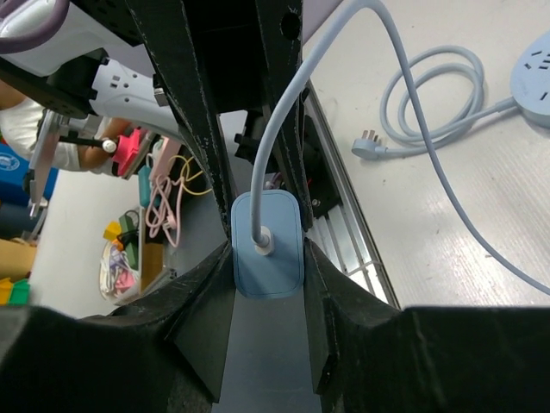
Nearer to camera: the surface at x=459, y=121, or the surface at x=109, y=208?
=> the surface at x=459, y=121
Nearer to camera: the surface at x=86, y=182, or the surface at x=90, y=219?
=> the surface at x=90, y=219
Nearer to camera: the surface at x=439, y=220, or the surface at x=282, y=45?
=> the surface at x=282, y=45
